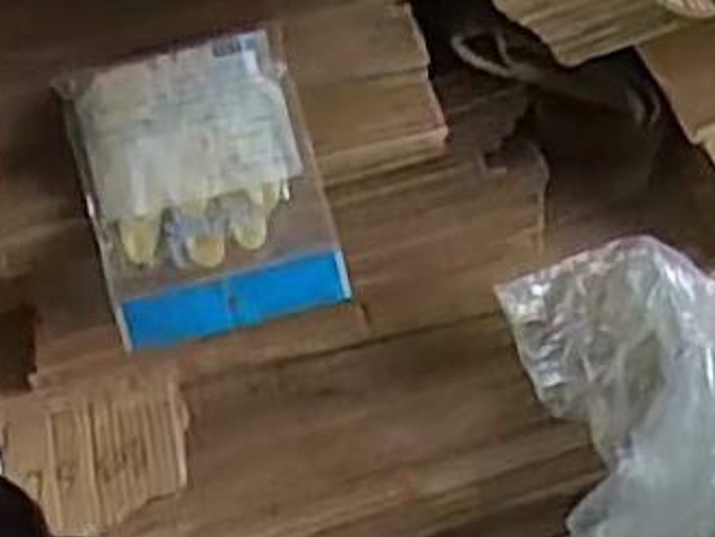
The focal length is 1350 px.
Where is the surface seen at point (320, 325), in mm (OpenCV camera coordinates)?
(-23, 36, 873)

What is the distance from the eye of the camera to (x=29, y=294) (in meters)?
0.836

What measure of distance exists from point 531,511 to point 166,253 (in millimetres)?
298

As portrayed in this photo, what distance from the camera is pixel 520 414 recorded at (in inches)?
35.18

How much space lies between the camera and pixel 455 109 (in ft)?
2.831

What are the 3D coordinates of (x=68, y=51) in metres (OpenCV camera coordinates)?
(-0.171, -0.129, 0.810)

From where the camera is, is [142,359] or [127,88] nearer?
[127,88]

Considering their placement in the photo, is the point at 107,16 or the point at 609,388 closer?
the point at 107,16

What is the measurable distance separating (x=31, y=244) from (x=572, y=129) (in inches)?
14.27

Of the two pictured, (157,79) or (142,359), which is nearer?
(157,79)

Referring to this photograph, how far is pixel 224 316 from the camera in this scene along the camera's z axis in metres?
0.808

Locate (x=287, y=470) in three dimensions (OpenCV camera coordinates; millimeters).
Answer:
(-44, 129, 871)

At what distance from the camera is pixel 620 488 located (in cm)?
87.4

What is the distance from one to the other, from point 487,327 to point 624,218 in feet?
0.375

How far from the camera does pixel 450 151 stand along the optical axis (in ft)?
2.825

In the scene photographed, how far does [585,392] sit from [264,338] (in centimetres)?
21.2

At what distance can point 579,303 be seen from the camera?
2.705 feet

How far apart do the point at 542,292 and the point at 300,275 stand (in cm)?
15.8

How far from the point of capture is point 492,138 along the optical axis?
0.879 meters

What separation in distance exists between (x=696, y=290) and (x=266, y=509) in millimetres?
307

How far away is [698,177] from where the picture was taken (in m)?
0.842
